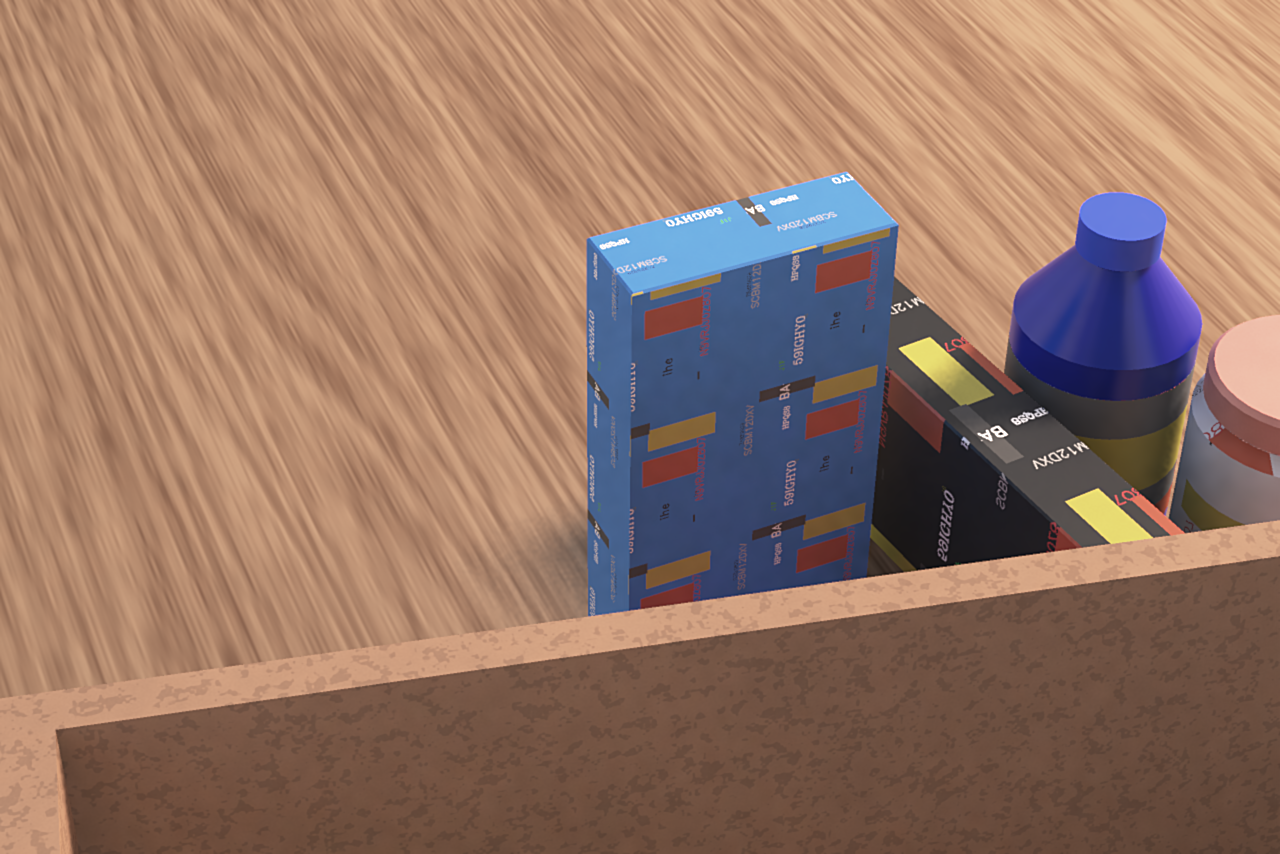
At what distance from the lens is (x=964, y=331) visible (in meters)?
1.025

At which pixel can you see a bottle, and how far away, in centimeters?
[1111, 342], 84.8 centimeters

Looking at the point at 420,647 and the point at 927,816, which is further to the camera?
the point at 927,816

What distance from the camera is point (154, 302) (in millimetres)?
1036

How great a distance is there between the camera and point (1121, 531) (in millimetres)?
802

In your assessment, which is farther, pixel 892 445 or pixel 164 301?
pixel 164 301

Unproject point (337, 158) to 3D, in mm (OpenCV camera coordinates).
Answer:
(-140, -124, 1125)

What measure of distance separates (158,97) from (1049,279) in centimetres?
49.2

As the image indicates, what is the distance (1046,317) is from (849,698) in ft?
0.802

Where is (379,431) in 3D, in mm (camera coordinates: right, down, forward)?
(-104, 2, 969)

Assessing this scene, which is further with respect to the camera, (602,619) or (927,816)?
(927,816)

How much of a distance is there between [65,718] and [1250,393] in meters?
0.424

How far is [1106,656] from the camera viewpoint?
2.203ft

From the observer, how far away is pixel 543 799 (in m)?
0.659

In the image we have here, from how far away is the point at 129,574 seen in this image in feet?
2.960

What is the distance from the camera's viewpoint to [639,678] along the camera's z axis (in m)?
0.638

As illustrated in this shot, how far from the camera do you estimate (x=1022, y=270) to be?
1060 millimetres

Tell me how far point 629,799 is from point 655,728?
1.07 inches
